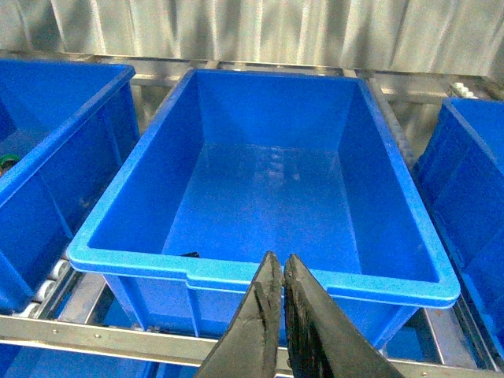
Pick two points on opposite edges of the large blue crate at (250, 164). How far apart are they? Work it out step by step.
Physical span ≈ 35.7 cm
Edges: (102, 196), (428, 216)
Span in pixels = sqrt((428 - 102)^2 + (216 - 196)^2) = 327 px
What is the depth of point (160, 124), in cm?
48.0
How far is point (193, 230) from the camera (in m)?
0.544
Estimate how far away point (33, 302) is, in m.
0.407
